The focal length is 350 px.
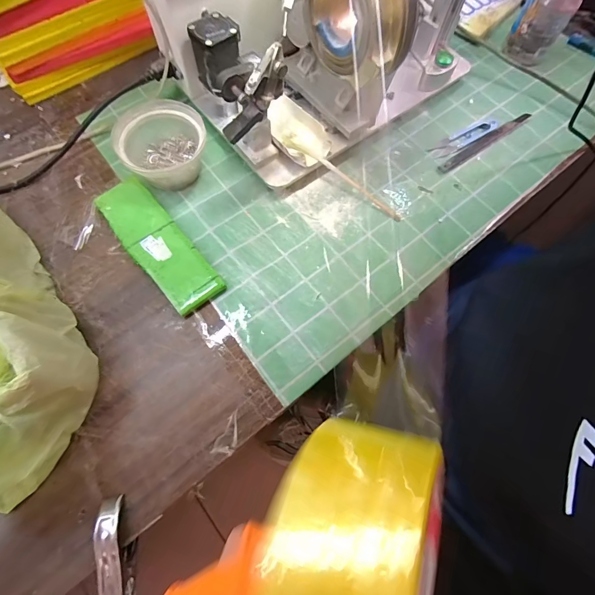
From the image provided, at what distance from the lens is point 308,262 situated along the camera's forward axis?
389mm

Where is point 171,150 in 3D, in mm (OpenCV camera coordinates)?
(-153, -178, 420)

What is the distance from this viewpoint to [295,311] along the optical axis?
36.9 centimetres

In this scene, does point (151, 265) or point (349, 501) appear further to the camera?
point (151, 265)

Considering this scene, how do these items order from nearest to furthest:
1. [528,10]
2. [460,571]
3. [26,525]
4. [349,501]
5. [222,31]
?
[349,501], [26,525], [222,31], [460,571], [528,10]

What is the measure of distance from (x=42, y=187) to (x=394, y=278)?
1.412 ft

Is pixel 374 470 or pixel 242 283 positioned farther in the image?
pixel 242 283

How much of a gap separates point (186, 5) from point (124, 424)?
0.429m

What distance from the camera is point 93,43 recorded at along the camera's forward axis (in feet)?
1.492

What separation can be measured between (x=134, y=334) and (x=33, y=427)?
11.6 centimetres

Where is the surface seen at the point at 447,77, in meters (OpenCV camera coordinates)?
(0.194, -0.285, 0.448)

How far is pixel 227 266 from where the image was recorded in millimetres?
384

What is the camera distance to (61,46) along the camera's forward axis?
1.441ft

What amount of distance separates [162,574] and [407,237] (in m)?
0.858

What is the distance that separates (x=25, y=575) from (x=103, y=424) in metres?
0.124

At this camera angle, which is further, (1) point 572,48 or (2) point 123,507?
(1) point 572,48

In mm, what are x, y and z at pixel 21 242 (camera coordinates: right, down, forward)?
(-299, -60, 374)

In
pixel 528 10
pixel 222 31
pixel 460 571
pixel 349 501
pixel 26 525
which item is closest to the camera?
pixel 349 501

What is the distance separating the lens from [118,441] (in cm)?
32.0

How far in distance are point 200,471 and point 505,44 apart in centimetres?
68.4

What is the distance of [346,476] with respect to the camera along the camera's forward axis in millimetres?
140

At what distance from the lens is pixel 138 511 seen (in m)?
0.299

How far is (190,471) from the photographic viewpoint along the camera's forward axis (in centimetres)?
31.2
